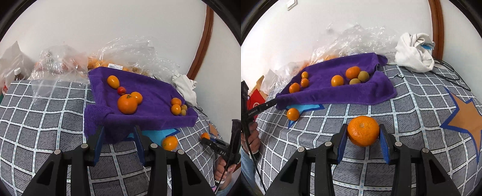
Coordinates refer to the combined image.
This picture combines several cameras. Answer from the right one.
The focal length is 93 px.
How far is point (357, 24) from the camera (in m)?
0.336
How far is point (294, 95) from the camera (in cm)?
19.5
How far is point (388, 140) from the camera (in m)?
0.081
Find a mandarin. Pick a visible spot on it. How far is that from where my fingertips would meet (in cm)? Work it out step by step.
Where the fingertips would meet: at (363, 128), depth ≈ 12.9 cm
Mandarin: at (363, 131), depth ≈ 9.9 cm
Ahead = object depth - fingertip depth = 9.9 - 12.9 = -3.0 cm
Right of the fingertips ≈ -0.1 cm
Down from the fingertips ≈ -0.5 cm
Straight-line distance = √(ahead² + right² + down²) = √((-3.0)² + (-0.1)² + (-0.5)²) = 3.0 cm
